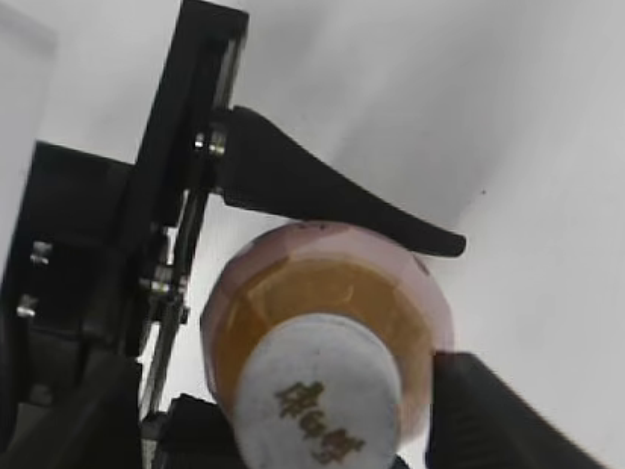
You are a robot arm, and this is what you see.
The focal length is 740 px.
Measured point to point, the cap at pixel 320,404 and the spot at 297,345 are ten millimetres apart.
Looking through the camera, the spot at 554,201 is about three hundred thirty-two millimetres away.
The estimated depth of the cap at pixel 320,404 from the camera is one hundred twenty-three millimetres.
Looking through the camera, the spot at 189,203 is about one hundred ninety-two millimetres away.
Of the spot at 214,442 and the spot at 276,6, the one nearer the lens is the spot at 214,442.
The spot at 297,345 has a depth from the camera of one hundred twenty-five millimetres.
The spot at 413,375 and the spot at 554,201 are one hundred ninety millimetres apart.
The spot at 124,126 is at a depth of three hundred twenty-nine millimetres.
